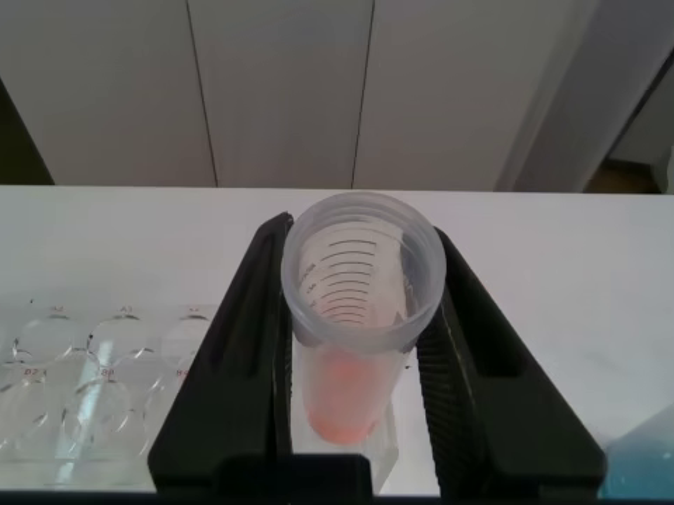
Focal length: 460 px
What's the depth of point (215,37) in this frame?
(A) 0.52 m (B) 0.28 m (C) 1.82 m (D) 0.97 m
Answer: (D) 0.97 m
For the log: distance between point (295,30) and point (435,213)?
(A) 0.74 m (B) 0.37 m
Answer: (A) 0.74 m
how far behind point (489,223), depth-wise, is point (295,30)?
(A) 0.31 m (B) 0.57 m (C) 1.05 m (D) 0.17 m
Answer: (B) 0.57 m
depth from camera for point (306,58)
(A) 1.01 m (B) 1.73 m
Answer: (A) 1.01 m
Looking from the camera, how much further away is point (664,34) than point (3,215)?
(A) 1.48 m (B) 0.54 m (C) 0.89 m
Answer: (B) 0.54 m
Does point (435,213) fall at a range of less than 0.3 m from the camera?
(A) Yes (B) No
Answer: (B) No
